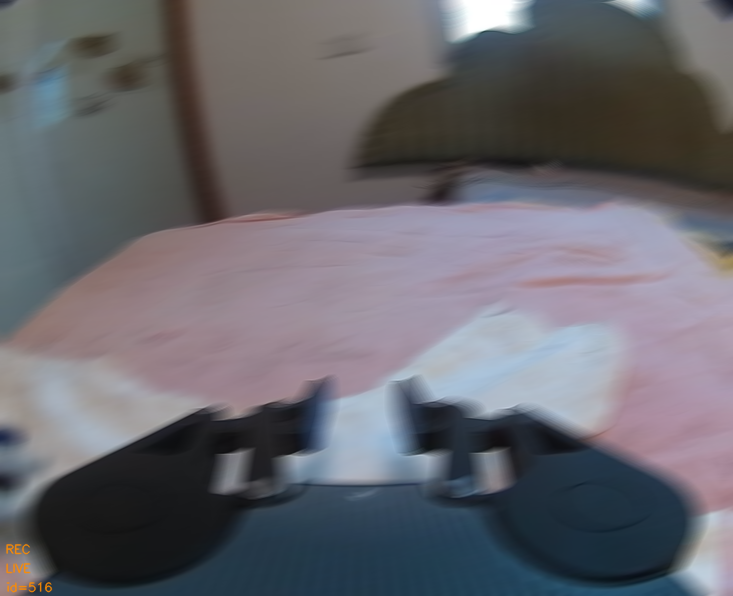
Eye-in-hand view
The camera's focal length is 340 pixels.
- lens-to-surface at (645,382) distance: 0.21 m
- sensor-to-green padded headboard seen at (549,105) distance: 1.00 m
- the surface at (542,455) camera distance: 0.06 m
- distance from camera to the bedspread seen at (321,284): 0.42 m
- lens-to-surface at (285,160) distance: 1.51 m
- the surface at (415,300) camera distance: 0.36 m
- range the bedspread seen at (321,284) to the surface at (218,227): 0.40 m
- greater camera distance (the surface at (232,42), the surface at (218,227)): The surface at (232,42)
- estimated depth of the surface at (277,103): 1.35 m
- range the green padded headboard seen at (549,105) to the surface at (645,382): 1.24 m
